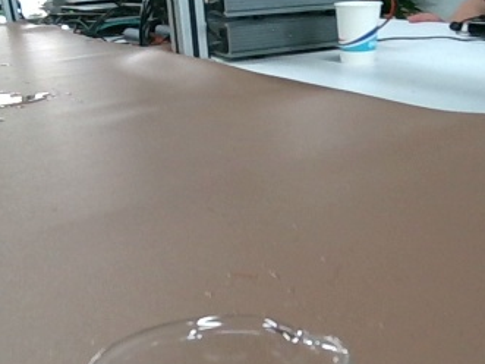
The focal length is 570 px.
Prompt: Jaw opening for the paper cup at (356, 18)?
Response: 6cm

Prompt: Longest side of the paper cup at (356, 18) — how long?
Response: 9cm

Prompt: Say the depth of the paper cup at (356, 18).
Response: 80cm

